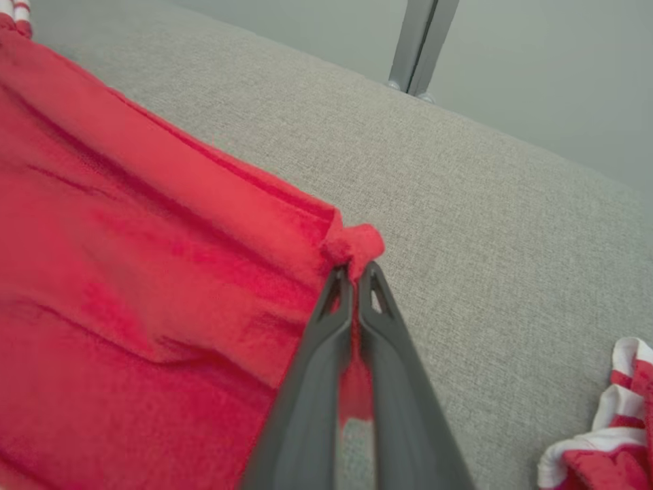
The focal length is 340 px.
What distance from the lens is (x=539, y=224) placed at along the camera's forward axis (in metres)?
0.226

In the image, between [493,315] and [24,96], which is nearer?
[493,315]

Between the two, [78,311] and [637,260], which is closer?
[78,311]

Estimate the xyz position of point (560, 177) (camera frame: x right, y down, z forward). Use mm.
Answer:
(201, -58, 278)

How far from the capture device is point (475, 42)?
499mm

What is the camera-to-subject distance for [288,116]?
254 mm

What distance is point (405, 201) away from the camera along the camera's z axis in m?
0.216

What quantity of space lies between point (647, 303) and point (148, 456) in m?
0.280

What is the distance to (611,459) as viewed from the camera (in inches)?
4.58

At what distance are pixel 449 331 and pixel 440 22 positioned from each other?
0.532 metres

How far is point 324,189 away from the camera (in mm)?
210

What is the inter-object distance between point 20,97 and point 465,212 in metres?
0.287

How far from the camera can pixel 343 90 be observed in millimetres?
302

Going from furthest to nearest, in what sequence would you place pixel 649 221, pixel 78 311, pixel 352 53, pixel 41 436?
1. pixel 352 53
2. pixel 649 221
3. pixel 78 311
4. pixel 41 436

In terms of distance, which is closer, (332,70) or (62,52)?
(62,52)

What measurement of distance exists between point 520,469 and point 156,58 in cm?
36.0

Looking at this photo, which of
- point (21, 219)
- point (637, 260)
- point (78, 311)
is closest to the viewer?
point (78, 311)

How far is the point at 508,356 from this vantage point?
0.162 meters

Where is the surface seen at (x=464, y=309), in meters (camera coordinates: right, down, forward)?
(0.073, 0.034, 0.174)

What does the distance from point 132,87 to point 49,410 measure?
217 mm

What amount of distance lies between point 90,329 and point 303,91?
23.2 cm

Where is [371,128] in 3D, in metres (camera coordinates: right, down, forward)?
(0.036, -0.092, 0.265)

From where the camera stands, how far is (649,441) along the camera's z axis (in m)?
0.121
